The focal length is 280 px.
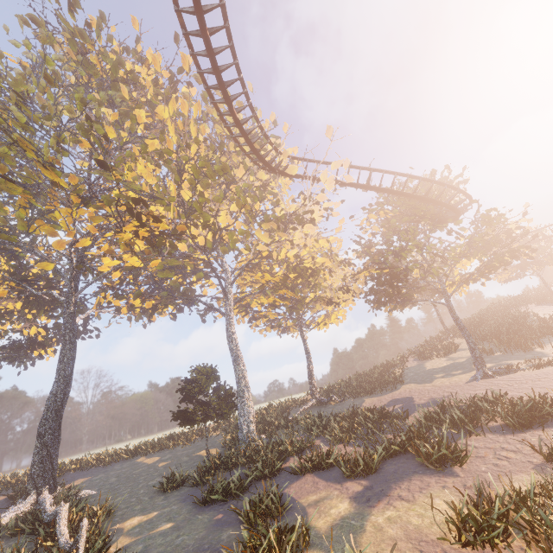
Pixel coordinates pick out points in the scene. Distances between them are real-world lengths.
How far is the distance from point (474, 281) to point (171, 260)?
29.6m

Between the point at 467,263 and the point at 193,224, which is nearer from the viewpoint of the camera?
the point at 193,224

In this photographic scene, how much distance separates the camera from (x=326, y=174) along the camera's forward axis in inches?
885

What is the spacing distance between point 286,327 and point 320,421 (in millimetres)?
17525

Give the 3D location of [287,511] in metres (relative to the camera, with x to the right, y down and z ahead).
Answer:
(0.41, 8.94, 10.53)

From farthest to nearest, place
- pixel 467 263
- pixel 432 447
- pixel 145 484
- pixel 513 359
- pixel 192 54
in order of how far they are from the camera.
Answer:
1. pixel 467 263
2. pixel 513 359
3. pixel 145 484
4. pixel 192 54
5. pixel 432 447

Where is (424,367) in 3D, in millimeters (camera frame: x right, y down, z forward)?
(16539, 10174, 30859)

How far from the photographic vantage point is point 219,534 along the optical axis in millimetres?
10125

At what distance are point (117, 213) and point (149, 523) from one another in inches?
757

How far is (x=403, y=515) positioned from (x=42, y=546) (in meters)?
15.8

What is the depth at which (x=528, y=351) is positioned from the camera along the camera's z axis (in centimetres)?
2506

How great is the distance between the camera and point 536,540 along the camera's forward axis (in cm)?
600

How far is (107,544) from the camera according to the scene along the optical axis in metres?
11.7

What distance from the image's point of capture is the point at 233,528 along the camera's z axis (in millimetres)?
10297

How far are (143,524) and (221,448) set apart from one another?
9.74 metres

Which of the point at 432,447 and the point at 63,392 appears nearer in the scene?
the point at 432,447

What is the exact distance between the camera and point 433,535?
7.58 metres

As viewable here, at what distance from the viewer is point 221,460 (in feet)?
55.0

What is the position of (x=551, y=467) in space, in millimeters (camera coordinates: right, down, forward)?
(9331, 6489, 9375)

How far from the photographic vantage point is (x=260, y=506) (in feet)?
36.3

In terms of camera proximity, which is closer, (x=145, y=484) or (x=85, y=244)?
(x=145, y=484)

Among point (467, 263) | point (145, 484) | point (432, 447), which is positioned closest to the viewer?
point (432, 447)

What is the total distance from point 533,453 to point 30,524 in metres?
23.4
